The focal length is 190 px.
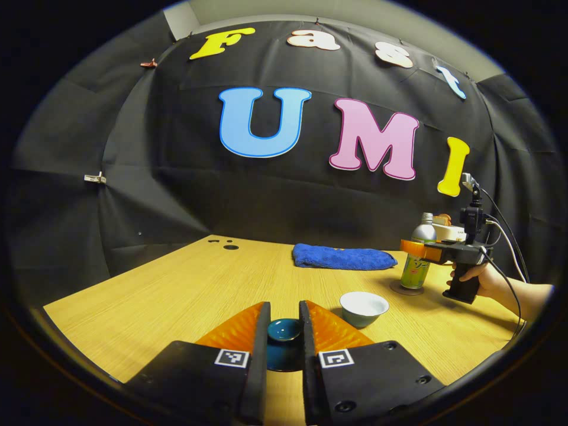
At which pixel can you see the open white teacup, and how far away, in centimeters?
(364, 307), 24.7 centimeters

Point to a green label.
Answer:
[417, 260]

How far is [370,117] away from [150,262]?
0.891m

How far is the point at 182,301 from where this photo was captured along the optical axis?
25.1cm

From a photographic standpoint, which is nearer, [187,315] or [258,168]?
[187,315]

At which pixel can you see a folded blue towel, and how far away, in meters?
(343, 258), 0.537 meters

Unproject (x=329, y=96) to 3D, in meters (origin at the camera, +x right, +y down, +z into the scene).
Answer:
(0.171, -0.502, 0.572)

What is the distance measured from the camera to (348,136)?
60.3 centimetres

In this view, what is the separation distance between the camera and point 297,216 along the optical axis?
680 millimetres

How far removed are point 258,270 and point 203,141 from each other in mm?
531

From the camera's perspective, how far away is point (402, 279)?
359 millimetres

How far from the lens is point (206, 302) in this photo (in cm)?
26.8

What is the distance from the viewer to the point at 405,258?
2.060ft

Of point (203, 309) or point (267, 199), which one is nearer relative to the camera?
point (203, 309)

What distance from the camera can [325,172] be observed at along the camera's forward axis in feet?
2.097

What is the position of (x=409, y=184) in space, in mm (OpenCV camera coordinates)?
(507, -135, 636)

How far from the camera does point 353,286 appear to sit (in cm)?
39.4

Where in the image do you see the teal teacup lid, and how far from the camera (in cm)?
[284,329], 10.4 cm

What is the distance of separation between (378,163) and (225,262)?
2.105 feet

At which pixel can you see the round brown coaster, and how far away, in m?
(406,291), 0.340 m

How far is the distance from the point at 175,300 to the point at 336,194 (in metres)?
0.603

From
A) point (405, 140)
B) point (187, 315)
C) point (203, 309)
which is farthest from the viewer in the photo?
point (405, 140)

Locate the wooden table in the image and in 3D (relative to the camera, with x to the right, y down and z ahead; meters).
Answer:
(191, 296), at (-0.163, 0.165, 0.273)
